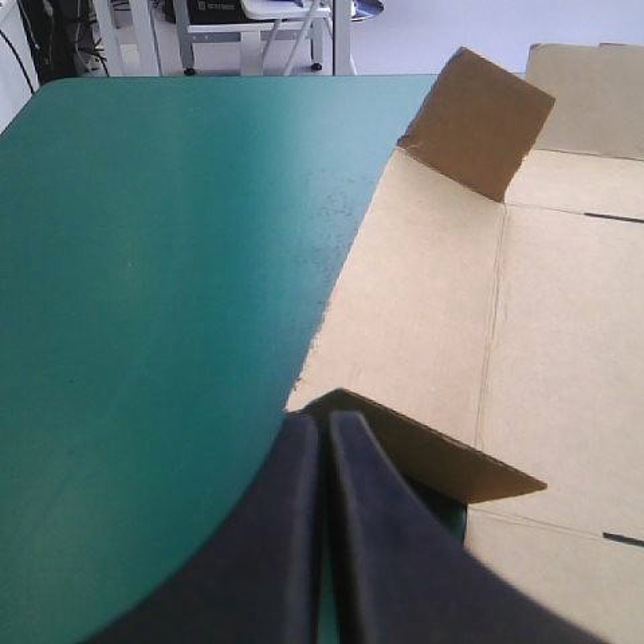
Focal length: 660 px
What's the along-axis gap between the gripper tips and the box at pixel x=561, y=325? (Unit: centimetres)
28.2
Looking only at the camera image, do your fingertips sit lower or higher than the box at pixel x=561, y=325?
lower
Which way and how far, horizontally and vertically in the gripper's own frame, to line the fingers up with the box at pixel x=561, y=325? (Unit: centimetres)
15.5 right / 9.8 down
